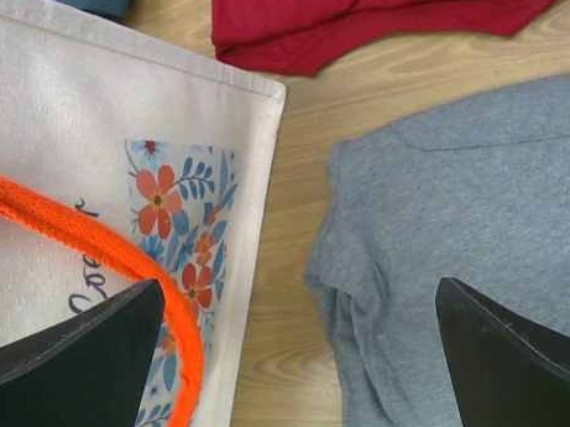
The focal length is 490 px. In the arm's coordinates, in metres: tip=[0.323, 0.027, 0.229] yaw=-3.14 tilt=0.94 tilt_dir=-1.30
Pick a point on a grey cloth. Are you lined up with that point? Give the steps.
Grey cloth: at (553, 192)
Going straight down, the gripper lands at: (405, 259)
Gap right in the image ≈ 0.092 m
Gap up in the image ≈ 0.041 m
Image right, in the arm's axes = (cos(yaw), sin(yaw)) = (cos(-3.14), sin(-3.14)) = (-1.000, -0.002)
Image up, in the arm's axes = (-sin(yaw), cos(yaw)) = (0.002, -1.000)
Move = gap right · image right + gap up · image up = 0.092 · (-1.000, -0.002) + 0.041 · (0.002, -1.000) = (-0.092, -0.041) m
Target = tip + move = (0.323, 0.027) + (-0.092, -0.041) = (0.231, -0.014) m
Length of the move = √((-0.092)² + (-0.041)²) = 0.101 m
Lined up (within 0.02 m)? 0.101 ≥ 0.02, so no
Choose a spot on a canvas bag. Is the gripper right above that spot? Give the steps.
Canvas bag: at (45, 95)
Going straight down, the gripper lands at: (405, 259)
Gap right in the image ≈ -0.119 m
Gap up in the image ≈ 0.077 m
Image right, in the arm's axes = (cos(yaw), sin(yaw)) = (cos(-3.14), sin(-3.14)) = (-1.000, -0.002)
Image up, in the arm's axes = (-sin(yaw), cos(yaw)) = (0.002, -1.000)
Move = gap right · image right + gap up · image up = -0.119 · (-1.000, -0.002) + 0.077 · (0.002, -1.000) = (0.119, -0.077) m
Target = tip + move = (0.323, 0.027) + (0.119, -0.077) = (0.442, -0.050) m
Length of the move = √(0.119² + (-0.077)²) = 0.142 m
Lined up (within 0.02 m)? 0.142 ≥ 0.02, so no
